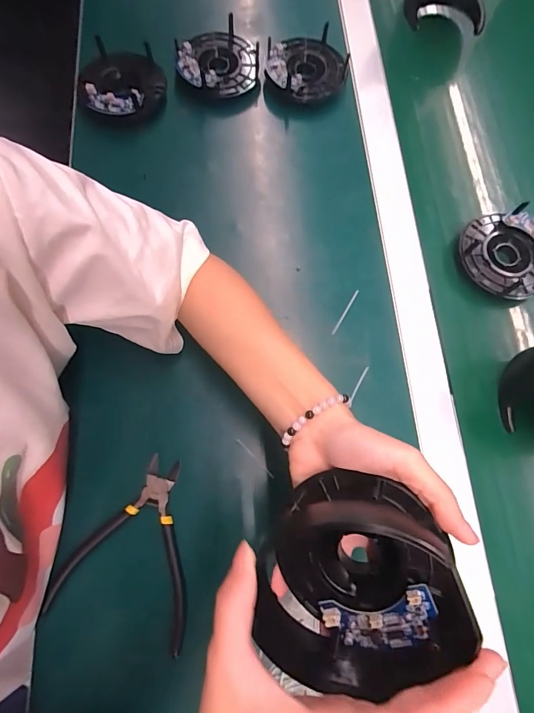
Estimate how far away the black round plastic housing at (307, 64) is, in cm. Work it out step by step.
Opposite edges: (264, 64), (348, 64)
Real size ~ 10.2 cm
Apparent size = 348 - 264 = 84 px
Focal length ~ 370 px
Depth = focal length * real size / apparent size = 370 * 10.2 / 84 = 44.9 cm
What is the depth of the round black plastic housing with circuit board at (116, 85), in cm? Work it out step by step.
Opposite edges: (99, 35), (99, 117)
Real size ~ 9.7 cm
Apparent size = 117 - 35 = 82 px
Depth = focal length * real size / apparent size = 370 * 9.7 / 82 = 43.8 cm
